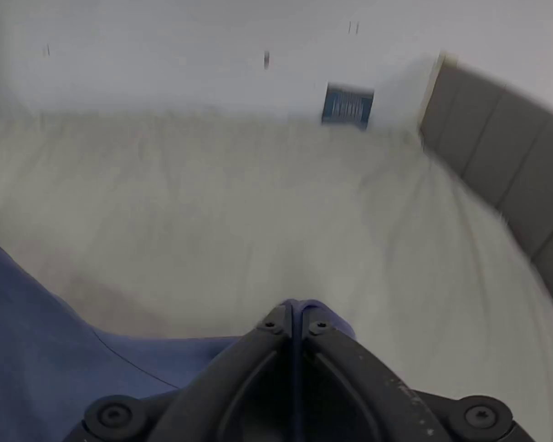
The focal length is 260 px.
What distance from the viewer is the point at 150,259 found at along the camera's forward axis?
1.139ft

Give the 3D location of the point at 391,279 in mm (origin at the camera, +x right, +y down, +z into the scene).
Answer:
(169, 90, 353)

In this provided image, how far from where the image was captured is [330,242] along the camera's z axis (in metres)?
0.404

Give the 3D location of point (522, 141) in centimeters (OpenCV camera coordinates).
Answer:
(50.8, -15.4, 35.0)

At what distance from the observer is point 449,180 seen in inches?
22.00

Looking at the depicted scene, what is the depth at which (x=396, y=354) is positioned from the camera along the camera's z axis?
27.1cm

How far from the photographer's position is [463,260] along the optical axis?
36.8cm

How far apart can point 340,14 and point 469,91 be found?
476 millimetres

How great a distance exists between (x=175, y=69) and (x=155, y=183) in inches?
21.92

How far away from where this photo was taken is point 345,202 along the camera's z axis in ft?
1.587

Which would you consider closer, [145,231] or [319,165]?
[145,231]

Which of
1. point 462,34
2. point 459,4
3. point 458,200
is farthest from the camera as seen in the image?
point 462,34

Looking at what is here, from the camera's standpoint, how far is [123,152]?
1.815ft

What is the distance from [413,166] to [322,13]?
571 millimetres

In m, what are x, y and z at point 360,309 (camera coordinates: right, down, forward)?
(0.109, 0.119, 0.319)

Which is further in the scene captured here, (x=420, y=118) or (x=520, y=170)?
(x=420, y=118)

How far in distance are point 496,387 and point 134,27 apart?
128.2 centimetres

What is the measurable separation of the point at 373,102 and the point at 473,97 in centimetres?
39.0

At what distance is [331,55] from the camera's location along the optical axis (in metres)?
0.735

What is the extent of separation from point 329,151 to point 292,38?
42.5 centimetres

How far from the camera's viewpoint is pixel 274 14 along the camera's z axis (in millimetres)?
651

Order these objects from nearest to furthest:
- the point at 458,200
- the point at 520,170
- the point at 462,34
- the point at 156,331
1. the point at 156,331
2. the point at 520,170
3. the point at 458,200
4. the point at 462,34

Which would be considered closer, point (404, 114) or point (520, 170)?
point (520, 170)
